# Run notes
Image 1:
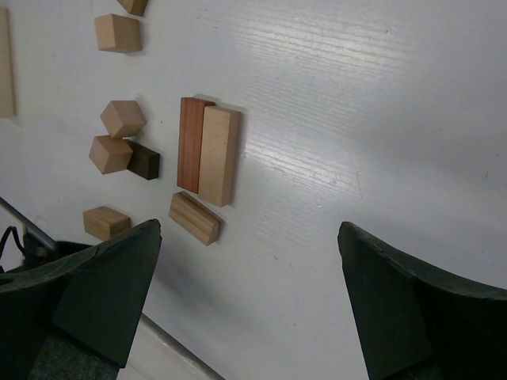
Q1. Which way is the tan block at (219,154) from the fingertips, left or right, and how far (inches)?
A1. left 1.2

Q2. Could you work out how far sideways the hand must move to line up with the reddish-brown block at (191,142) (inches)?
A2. left 2.4

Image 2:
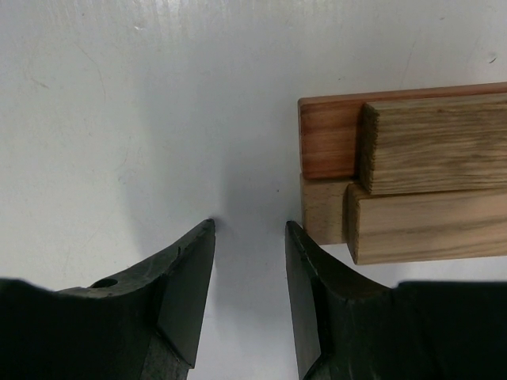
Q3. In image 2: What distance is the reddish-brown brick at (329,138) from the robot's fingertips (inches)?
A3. 2.3

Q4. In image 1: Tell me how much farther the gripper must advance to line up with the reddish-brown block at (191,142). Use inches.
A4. 5.5

